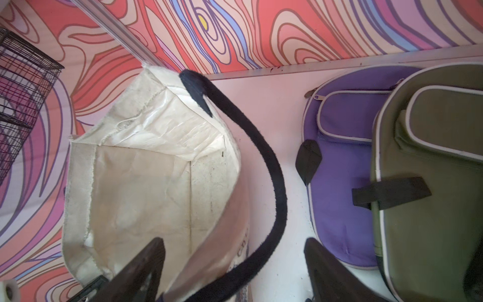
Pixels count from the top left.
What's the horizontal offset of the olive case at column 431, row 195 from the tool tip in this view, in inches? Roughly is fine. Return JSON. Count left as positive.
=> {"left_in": -9}
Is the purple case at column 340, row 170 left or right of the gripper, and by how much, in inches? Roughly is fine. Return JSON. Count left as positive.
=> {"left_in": -6}
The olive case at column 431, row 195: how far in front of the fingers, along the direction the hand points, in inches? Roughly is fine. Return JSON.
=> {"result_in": 4}
